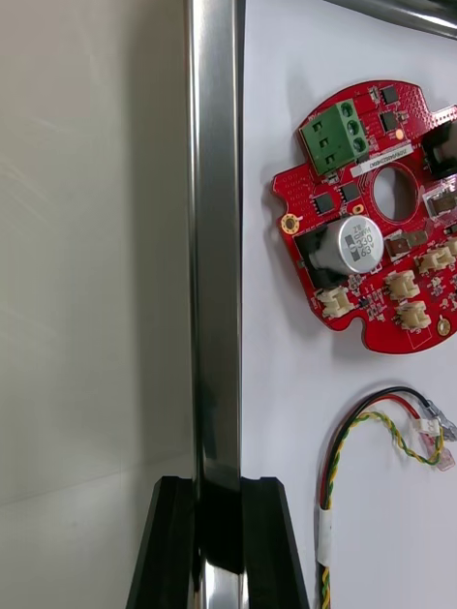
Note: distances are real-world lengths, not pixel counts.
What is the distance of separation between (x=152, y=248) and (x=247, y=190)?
0.033 meters

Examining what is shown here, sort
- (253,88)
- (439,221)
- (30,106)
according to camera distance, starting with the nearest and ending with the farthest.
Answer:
1. (30,106)
2. (253,88)
3. (439,221)

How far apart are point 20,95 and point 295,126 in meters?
0.075

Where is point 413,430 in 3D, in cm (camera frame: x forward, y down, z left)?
(15.9, 5.2, -7.7)

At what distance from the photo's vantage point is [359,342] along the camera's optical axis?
14.0cm

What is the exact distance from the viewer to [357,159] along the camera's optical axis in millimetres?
127

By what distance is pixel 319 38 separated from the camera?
116 millimetres

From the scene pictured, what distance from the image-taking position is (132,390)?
0.353 ft

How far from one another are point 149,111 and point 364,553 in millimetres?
181

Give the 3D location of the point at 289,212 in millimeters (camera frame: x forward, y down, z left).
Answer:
(119, -29, -19)

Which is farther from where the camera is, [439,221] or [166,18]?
[439,221]

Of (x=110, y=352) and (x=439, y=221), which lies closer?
(x=110, y=352)

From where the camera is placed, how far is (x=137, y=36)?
0.095m

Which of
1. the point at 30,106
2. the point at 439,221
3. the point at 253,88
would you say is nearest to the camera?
the point at 30,106

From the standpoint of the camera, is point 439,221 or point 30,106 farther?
point 439,221

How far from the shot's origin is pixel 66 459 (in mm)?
103

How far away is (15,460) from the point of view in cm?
9.7

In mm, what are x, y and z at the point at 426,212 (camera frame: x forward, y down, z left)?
(142, -34, -74)

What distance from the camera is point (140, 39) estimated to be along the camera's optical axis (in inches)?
3.76

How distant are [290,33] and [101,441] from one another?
0.428 feet

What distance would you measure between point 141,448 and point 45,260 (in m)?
0.059

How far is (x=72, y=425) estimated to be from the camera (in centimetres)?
10.2

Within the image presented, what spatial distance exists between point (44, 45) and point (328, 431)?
143 millimetres
